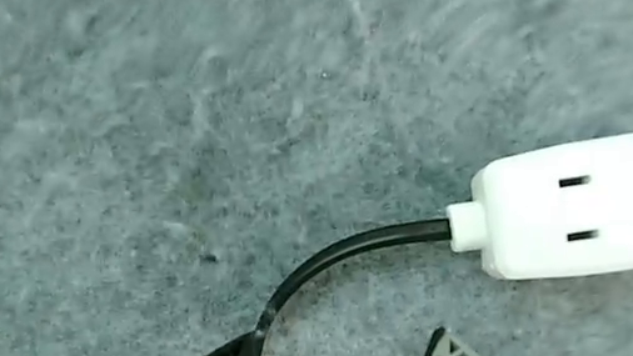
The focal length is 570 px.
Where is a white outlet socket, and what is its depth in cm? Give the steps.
Location: (586, 216)
Edge pixels: (562, 145), (579, 275)
Apparent span = √((579 − 562)² + (275 − 145)²) = 131 px
Physical span ≈ 2.8 cm
Depth = focal length × physical span / apparent span = 570 × 2.8 / 131 = 12.2 cm
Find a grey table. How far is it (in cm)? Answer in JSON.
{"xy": [74, 154], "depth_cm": 14.7}
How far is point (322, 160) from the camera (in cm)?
14.1
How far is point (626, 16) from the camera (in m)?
0.125
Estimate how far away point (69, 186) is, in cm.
15.0
